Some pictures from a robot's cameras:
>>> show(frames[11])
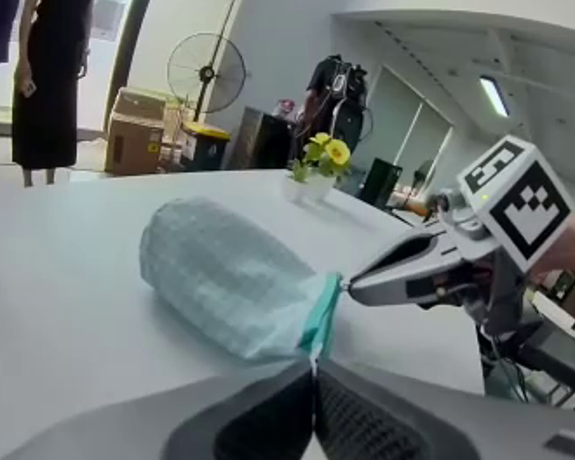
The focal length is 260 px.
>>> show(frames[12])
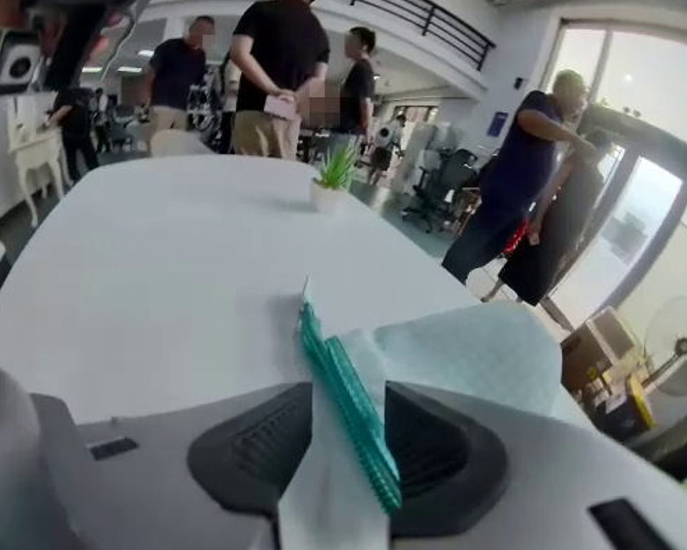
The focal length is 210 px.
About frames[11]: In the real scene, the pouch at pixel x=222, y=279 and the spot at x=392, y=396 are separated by 6.3 inches, point to point.
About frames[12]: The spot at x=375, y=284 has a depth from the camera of 9.4 inches.
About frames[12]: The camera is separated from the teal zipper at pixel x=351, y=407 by 4.5 inches.
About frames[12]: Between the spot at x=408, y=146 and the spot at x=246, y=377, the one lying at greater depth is the spot at x=408, y=146.
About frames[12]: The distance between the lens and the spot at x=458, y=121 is 125.8 inches.
